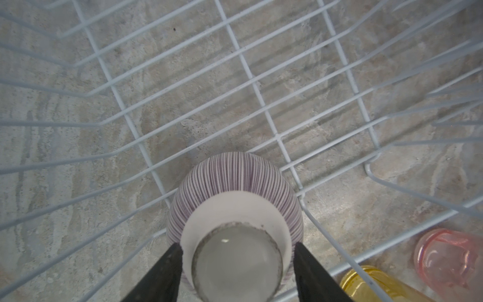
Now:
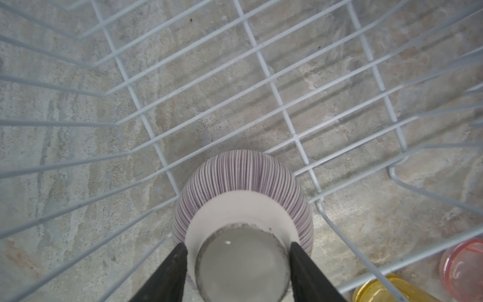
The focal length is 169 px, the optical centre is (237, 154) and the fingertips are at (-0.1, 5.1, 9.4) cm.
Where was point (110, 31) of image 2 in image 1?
[92, 32]
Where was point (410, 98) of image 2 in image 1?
[382, 102]
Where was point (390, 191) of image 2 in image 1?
[368, 189]
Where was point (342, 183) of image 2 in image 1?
[322, 180]
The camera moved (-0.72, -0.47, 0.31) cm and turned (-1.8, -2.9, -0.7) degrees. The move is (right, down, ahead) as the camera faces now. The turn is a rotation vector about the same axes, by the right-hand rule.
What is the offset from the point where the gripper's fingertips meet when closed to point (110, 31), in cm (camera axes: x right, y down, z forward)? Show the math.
In image 1: (92, 32)
Lens distortion: small
With the camera's turn undone = (92, 32) rotated by (1.8, 2.9, 0.7) degrees = (105, 27)
Disparity in x = 105 - 110 = -5 px, too small to triangulate
Depth by eye ≈ 16.7 cm
Right of the camera ≈ -12.6 cm
Down from the camera ≈ -11.4 cm
From the fingertips = (right, down, depth) - fingertips = (-12.6, -11.4, 16.7) - (-0.1, 5.1, 9.4) = (-12.5, -16.5, 7.3) cm
Would the fingertips close on that exact spot? no
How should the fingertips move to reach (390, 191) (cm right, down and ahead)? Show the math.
In image 1: (368, 189)
Lens distortion: small
With the camera's turn undone = (368, 189) rotated by (1.8, 2.9, 0.7) degrees = (381, 187)
Disparity in x = 381 - 390 = -9 px, too small to triangulate
Depth by eye ≈ 16.5 cm
Right of the camera ≈ 14.9 cm
Down from the camera ≈ 3.4 cm
From the fingertips = (right, down, depth) - fingertips = (14.9, 3.4, 16.5) - (-0.1, 5.1, 9.4) = (15.0, -1.7, 7.1) cm
Would the fingertips close on that exact spot? no
